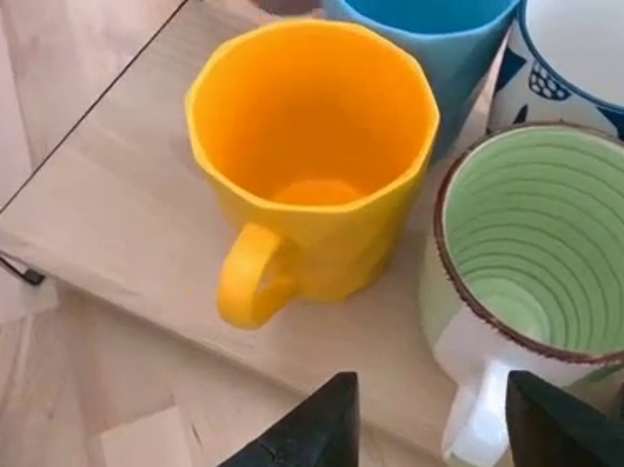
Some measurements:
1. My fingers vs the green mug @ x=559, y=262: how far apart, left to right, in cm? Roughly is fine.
Around 6 centimetres to the right.
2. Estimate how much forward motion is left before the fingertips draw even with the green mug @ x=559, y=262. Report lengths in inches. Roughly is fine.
Approximately 5 inches.
